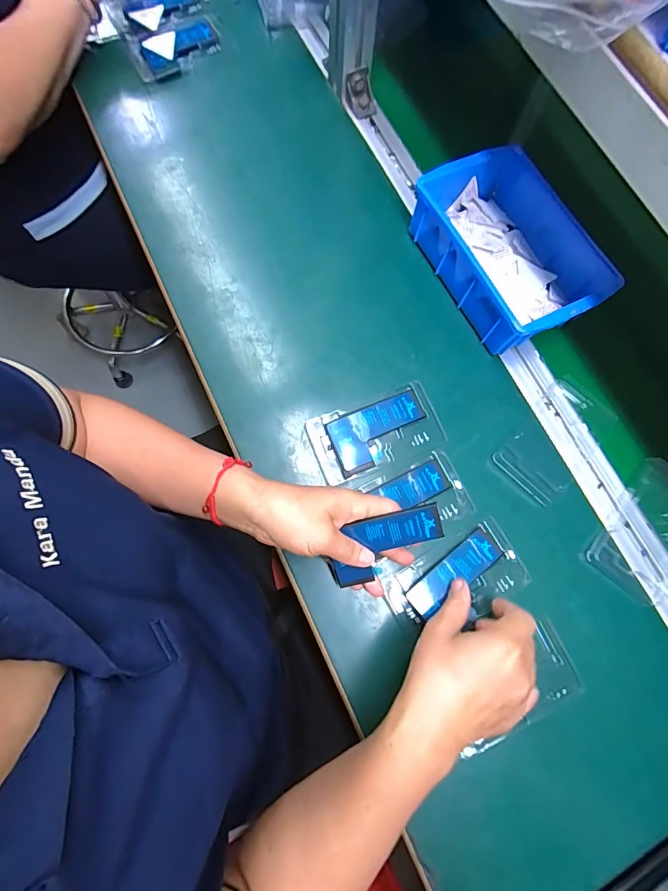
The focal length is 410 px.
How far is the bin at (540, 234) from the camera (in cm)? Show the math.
Edges: (451, 162), (562, 325)
Real size ≈ 21.2 cm
Apparent size = sqrt((562 - 451)^2 + (325 - 162)^2) = 197 px
Depth = focal length * real size / apparent size = 410 * 21.2 / 197 = 44.1 cm
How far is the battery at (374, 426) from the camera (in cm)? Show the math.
Edges: (333, 451), (425, 414)
Real size ≈ 10.0 cm
Apparent size = sqrt((425 - 333)^2 + (451 - 414)^2) = 99 px
Depth = focal length * real size / apparent size = 410 * 10.0 / 99 = 41.4 cm
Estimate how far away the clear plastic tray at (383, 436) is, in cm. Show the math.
Edges: (316, 461), (437, 419)
Real size ≈ 12.9 cm
Apparent size = sqrt((437 - 316)^2 + (461 - 419)^2) = 128 px
Depth = focal length * real size / apparent size = 410 * 12.9 / 128 = 41.3 cm
